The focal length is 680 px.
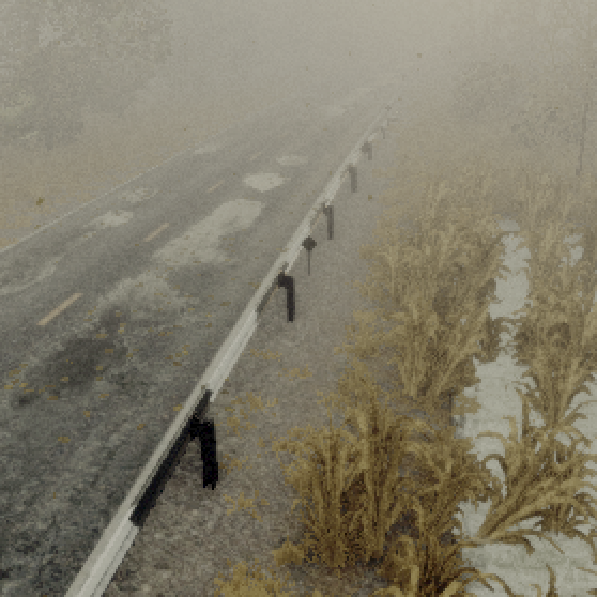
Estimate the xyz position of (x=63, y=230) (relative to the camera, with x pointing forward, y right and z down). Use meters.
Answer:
(18.37, -6.60, -1.95)

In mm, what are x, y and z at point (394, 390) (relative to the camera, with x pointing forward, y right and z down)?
(10896, 1413, 1352)

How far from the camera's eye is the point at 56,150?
2868 centimetres

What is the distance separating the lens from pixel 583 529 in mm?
9141

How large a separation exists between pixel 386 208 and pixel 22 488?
47.7 ft

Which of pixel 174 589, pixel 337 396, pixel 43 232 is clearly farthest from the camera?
pixel 43 232

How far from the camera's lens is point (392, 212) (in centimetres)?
1872

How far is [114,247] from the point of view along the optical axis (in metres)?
16.7

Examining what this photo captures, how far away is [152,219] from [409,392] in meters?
10.6

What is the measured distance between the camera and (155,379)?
10.9 meters

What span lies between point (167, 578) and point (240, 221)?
1236cm

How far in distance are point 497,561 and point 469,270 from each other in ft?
19.8

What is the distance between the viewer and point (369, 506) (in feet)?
24.5

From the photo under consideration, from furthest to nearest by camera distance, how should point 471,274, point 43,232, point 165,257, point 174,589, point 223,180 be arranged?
1. point 223,180
2. point 43,232
3. point 165,257
4. point 471,274
5. point 174,589

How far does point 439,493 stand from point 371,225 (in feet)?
39.2

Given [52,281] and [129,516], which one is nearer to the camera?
[129,516]

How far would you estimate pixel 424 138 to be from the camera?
29137mm

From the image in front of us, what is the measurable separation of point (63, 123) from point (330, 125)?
12985 millimetres

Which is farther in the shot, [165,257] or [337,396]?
[165,257]

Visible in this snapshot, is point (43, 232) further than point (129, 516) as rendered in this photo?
Yes

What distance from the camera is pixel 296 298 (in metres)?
14.4
